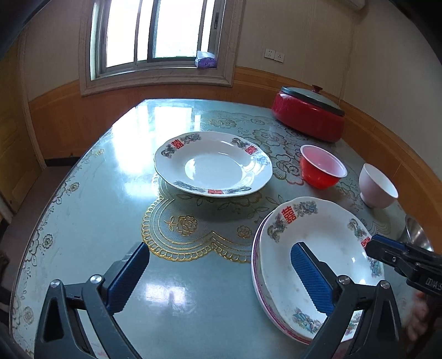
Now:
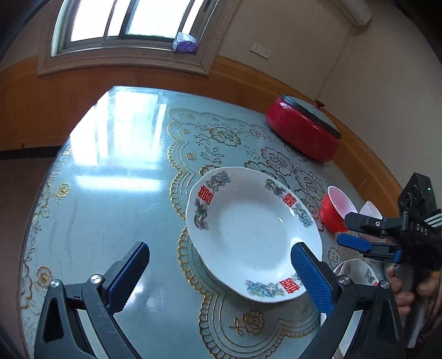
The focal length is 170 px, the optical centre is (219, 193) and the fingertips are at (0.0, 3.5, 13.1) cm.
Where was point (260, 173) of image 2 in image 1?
[229, 134]
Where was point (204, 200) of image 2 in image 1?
[176, 146]
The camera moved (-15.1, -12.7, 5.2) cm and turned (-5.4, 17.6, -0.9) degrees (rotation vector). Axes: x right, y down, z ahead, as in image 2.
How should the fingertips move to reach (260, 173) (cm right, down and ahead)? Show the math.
Same point in image 1: (229, 134)
Lens distortion: small
Corrected for the turn = (229, 134) rotated by (5.4, -17.6, 0.9) degrees = (176, 113)
Disparity in x = 176 - 260 = -84 px
Pixels from centre = 176 - 219 = -43 px
Depth = (focal length * move right - pixels from centre * move ahead) / disparity = (170 * (-15.1) - (-43) * 5.2) / (-84) = (-2567 - (-223.6)) / (-84) = -2343.4 / (-84) = 27.9 cm
Right of the camera ≈ 6.9 cm
Down from the camera ≈ -3.4 cm
From the fingertips = (right, down, depth) - fingertips = (6.9, -3.4, 27.9) - (0.0, 3.5, 13.1) = (6.9, -6.9, 14.8) cm
Is that point where the fingertips would close? no
